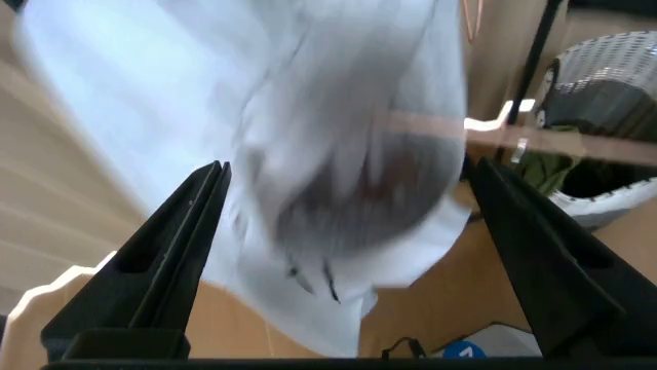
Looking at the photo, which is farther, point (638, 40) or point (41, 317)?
point (41, 317)

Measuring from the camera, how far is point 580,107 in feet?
3.33

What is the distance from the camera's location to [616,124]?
0.99m

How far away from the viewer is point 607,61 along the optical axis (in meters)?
0.90

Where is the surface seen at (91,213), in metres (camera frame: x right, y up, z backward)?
(-0.745, -0.105, -1.089)

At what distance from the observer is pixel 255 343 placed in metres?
1.11

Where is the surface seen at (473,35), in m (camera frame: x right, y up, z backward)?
(0.404, 0.390, -0.904)

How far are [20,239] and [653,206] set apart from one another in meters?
1.97

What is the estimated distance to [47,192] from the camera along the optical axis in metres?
0.96

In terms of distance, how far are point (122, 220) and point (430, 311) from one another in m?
1.06

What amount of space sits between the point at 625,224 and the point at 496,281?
413 mm

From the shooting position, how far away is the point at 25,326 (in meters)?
1.33

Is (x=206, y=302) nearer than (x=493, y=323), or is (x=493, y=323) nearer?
(x=493, y=323)

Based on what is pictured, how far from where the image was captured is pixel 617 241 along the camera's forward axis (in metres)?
0.99

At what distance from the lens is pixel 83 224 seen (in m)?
1.12

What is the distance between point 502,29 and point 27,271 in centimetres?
179.8

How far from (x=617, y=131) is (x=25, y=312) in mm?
2217

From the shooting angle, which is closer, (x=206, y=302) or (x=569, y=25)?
(x=569, y=25)

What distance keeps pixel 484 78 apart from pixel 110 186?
3.914 feet

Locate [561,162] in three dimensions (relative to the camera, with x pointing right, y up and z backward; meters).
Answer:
(0.472, 0.036, -0.665)

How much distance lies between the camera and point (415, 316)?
1022 mm
